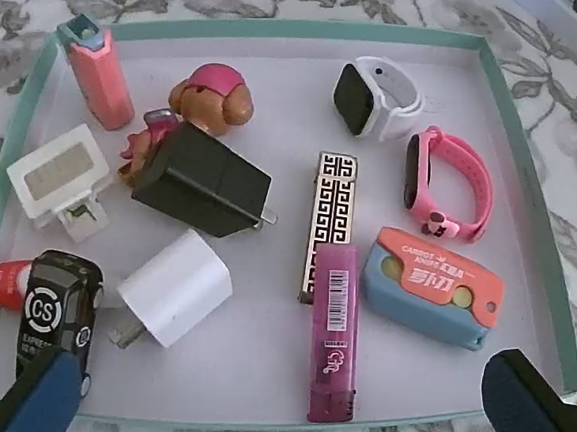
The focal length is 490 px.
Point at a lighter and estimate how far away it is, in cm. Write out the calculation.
Position in the image: (333, 335)
Endpoints: (330, 422), (340, 244)
Span in pixels = sqrt((340 - 330)^2 + (422 - 244)^2) = 178 px
True span: about 7.9 cm
Distance from the camera = focal length * true span / span in pixels = 490 * 7.9 / 178 = 21.7 cm
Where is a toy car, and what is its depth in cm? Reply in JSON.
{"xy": [54, 311], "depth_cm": 18.3}
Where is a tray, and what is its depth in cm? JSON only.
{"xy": [427, 264], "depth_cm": 22.0}
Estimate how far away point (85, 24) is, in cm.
23.4
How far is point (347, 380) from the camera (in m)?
0.201
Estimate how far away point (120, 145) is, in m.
0.274
